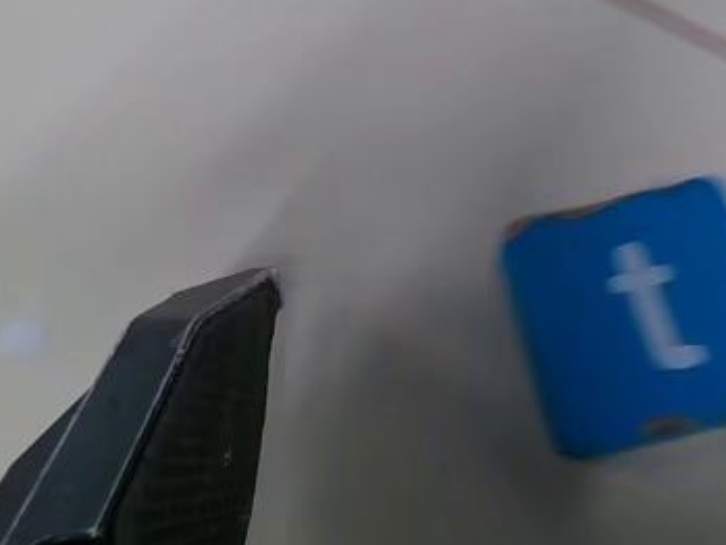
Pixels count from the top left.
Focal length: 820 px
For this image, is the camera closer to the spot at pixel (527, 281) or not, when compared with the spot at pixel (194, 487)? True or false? False.
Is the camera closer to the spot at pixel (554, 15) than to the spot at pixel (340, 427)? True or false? False.
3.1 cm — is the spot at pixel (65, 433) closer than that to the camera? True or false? False.
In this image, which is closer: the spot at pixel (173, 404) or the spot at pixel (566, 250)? The spot at pixel (173, 404), I think.
